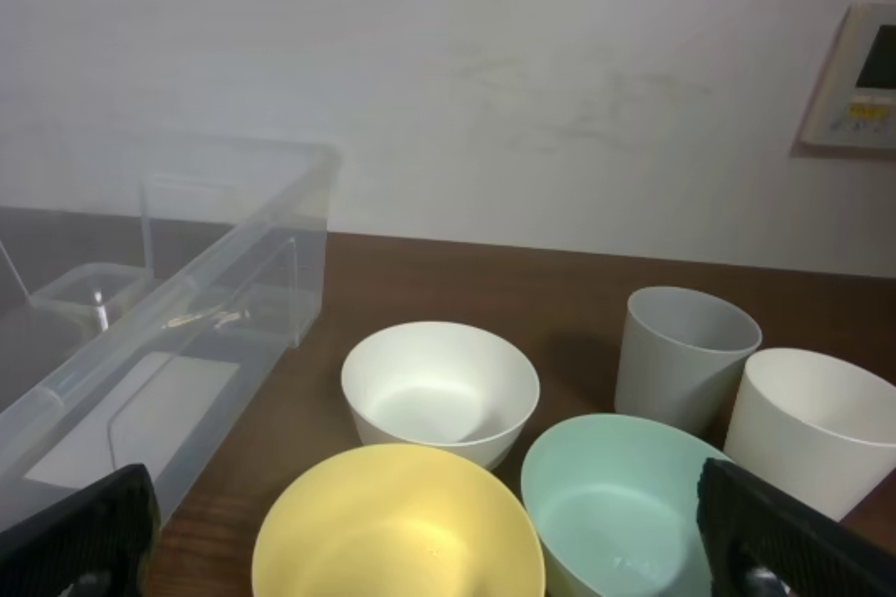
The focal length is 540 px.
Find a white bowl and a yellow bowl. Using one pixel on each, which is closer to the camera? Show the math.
White bowl: at (440, 382), depth ≈ 38.0 cm
Yellow bowl: at (395, 523), depth ≈ 27.9 cm
Depths: 27.9 < 38.0
Closer to the camera: yellow bowl
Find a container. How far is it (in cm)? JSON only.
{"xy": [108, 251], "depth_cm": 50.2}
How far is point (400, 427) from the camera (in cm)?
34.8
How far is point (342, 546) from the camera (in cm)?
26.8
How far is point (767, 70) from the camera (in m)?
0.51
